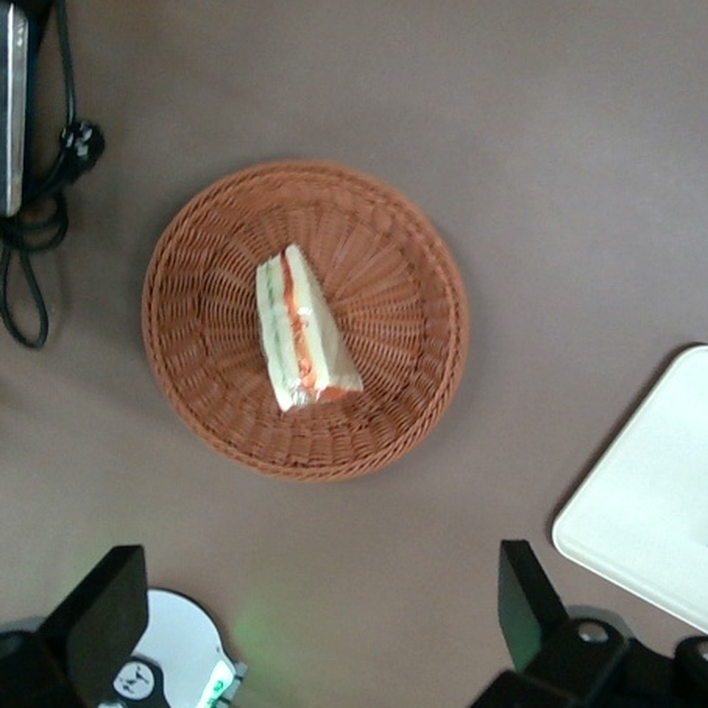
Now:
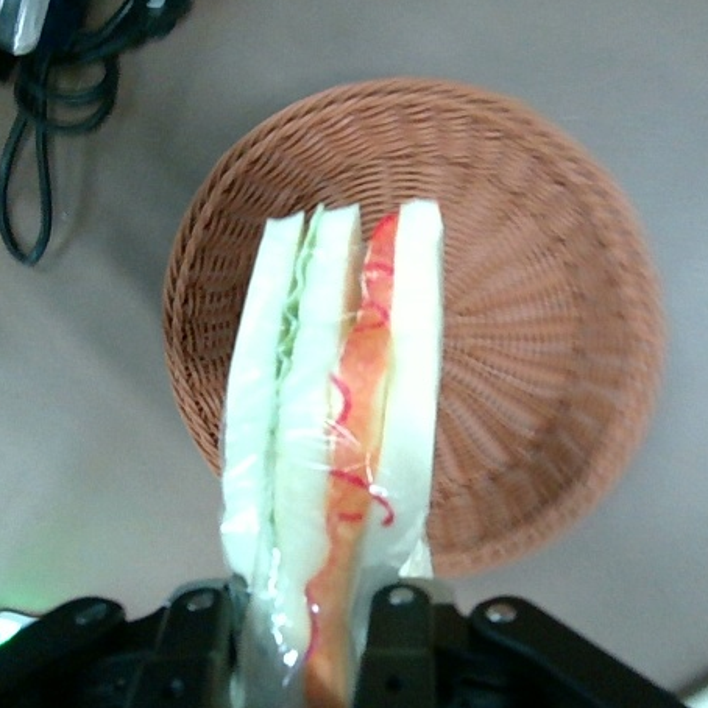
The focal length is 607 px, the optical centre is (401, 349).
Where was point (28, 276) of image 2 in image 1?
[38, 357]
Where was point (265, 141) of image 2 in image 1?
[183, 225]
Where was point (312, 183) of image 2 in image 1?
[220, 241]
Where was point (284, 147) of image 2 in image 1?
[196, 225]
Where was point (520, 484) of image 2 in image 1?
[411, 395]
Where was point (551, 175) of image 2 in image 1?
[366, 199]
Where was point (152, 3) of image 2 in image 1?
[79, 153]
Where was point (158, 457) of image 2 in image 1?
[168, 457]
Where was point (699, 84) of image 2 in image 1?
[443, 118]
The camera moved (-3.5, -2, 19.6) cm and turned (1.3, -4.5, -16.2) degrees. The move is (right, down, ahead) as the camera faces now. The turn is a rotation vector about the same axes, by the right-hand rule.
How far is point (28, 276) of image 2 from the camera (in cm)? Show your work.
In image 1: (38, 357)
Lens distortion: small
Corrected for the turn = (38, 357) rotated by (-1.3, 4.5, 16.2) degrees = (109, 279)
Disparity in x = 109 - 28 = 81 px
Pixels from centre = 109 - 401 = -292 px
Depth = (focal length · move right - pixels from centre · move ahead) / disparity = (607 · (-3.5) - (-292) · 19.6) / 81 = (-2124.5 - (-5723.2)) / 81 = 3598.7 / 81 = 44.4 cm
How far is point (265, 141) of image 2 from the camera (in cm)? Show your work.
In image 1: (183, 225)
Lens distortion: small
Corrected for the turn = (183, 225) rotated by (-1.3, 4.5, 16.2) degrees = (276, 194)
Disparity in y = 194 - 141 = 53 px
Pixels from centre = 194 - 349 = -155 px
Depth = (focal length · move down - pixels from centre · move ahead) / disparity = (607 · (-2) - (-155) · 19.6) / 53 = (-1214 - (-3038)) / 53 = 1824 / 53 = 34.4 cm
